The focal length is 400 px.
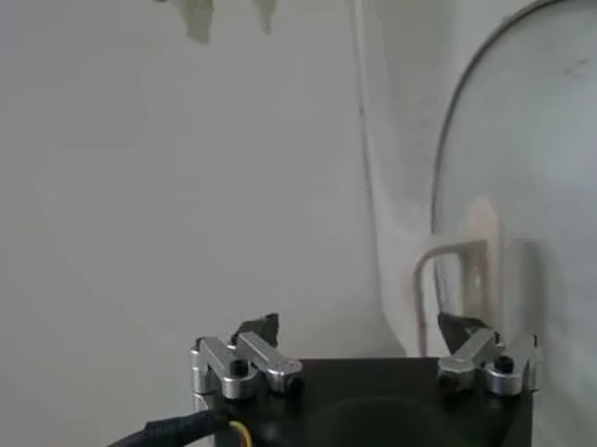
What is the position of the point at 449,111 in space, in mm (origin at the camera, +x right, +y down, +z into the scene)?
(113, -84, 288)

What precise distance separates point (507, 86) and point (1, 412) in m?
0.86

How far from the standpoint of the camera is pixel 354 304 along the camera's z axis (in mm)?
656

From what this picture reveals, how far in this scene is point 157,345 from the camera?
67.3cm

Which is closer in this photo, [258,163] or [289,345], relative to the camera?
[258,163]

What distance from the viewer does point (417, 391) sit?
0.15 meters

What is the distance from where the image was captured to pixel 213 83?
23.72 inches

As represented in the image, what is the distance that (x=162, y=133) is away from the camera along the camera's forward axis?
61.5 centimetres

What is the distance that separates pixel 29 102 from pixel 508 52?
25.45 inches

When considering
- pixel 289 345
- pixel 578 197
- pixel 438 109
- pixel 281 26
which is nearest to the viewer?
pixel 578 197

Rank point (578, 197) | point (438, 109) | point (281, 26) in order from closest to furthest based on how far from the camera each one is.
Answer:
1. point (578, 197)
2. point (438, 109)
3. point (281, 26)

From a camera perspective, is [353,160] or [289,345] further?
[289,345]

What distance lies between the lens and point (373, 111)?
0.53 meters

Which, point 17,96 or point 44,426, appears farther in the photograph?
point 44,426

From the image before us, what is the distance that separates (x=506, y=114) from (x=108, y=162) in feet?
1.88

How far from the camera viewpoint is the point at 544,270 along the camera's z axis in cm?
19.3

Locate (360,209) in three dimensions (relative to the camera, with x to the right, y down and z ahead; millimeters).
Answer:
(100, -22, 631)

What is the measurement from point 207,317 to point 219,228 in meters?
0.15

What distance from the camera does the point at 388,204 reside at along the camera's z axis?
51.7cm

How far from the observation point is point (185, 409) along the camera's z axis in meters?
0.69

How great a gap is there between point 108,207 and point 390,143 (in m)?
0.44

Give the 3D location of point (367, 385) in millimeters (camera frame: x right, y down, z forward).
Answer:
(27, 64, 155)

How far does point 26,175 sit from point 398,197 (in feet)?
1.79
